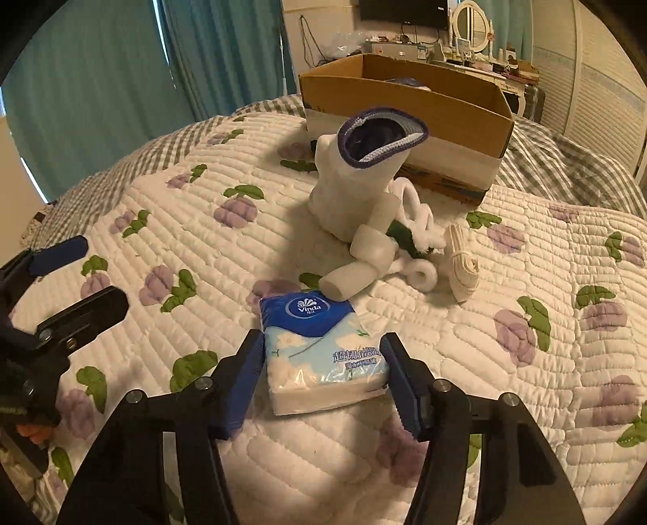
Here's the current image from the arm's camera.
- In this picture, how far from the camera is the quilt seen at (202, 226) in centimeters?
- The quilt seen at (202, 226) sits 23.2 centimeters from the camera.
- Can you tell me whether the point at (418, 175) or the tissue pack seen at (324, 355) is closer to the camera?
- Between the point at (418, 175) and the tissue pack seen at (324, 355), the lens is nearest to the tissue pack seen at (324, 355).
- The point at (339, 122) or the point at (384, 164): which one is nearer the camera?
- From the camera's viewpoint, the closer of the point at (339, 122) and the point at (384, 164) is the point at (384, 164).
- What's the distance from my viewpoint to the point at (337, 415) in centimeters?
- In this image, the depth of the point at (337, 415) is roughly 10.6 centimeters.
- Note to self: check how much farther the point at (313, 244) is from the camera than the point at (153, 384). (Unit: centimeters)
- Along the viewing axis, the point at (313, 244) lies beyond the point at (153, 384) by 7.6 centimeters.
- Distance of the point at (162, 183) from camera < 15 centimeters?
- No
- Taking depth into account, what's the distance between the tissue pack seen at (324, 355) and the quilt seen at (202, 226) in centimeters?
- The actual distance between the tissue pack seen at (324, 355) and the quilt seen at (202, 226) is close to 19.6 centimeters.
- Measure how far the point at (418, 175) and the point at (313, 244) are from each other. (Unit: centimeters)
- Taking depth into account, the point at (418, 175) and the point at (313, 244) are 14.2 centimeters apart.
